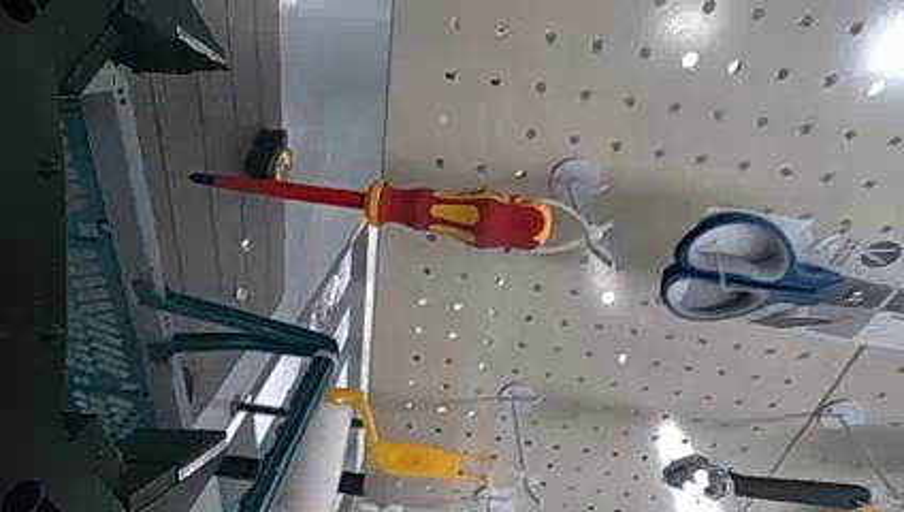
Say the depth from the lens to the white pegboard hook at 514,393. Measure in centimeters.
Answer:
roughly 41.6 centimetres
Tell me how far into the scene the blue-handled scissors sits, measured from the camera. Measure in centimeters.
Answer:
roughly 25.4 centimetres
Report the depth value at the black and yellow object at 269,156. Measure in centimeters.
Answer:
roughly 70.9 centimetres
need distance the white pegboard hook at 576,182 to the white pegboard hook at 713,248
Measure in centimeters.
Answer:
roughly 10.0 centimetres
